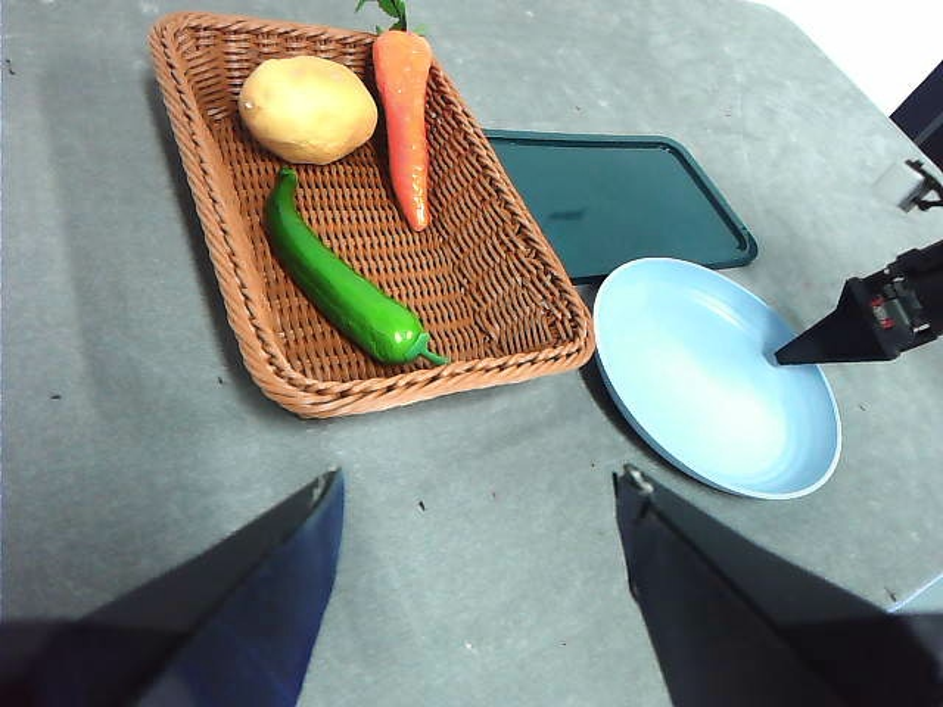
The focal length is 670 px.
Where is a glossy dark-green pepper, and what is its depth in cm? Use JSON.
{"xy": [380, 324], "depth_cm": 35.2}
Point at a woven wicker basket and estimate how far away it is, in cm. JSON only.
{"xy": [482, 279], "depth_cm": 43.0}
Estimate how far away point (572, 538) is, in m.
0.373
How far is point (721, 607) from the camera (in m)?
0.087
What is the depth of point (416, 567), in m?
0.331
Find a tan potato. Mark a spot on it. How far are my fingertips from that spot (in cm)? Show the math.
Where the fingertips would meet: at (487, 515), depth ≈ 12.3 cm
Tan potato: at (305, 106), depth ≈ 40.0 cm
Ahead = object depth − fingertip depth = 40.0 − 12.3 = 27.7 cm
Right of the fingertips ≈ -10.6 cm
Down from the fingertips ≈ -17.7 cm
Straight-line distance = √(ahead² + right² + down²) = √(27.7² + (-10.6)² + (-17.7)²) = 34.5 cm
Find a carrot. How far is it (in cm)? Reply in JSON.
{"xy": [401, 52], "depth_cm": 45.1}
